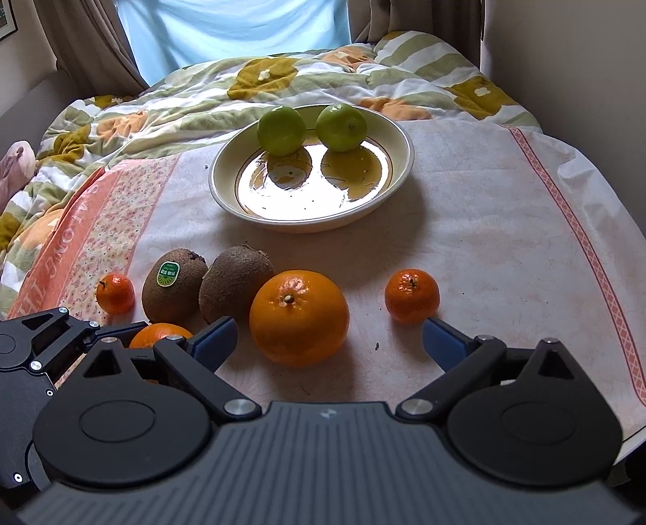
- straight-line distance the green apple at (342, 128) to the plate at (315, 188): 69 millimeters.
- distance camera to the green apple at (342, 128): 286 millimeters.
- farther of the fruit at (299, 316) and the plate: The plate.
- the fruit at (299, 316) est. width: 60 millimeters.
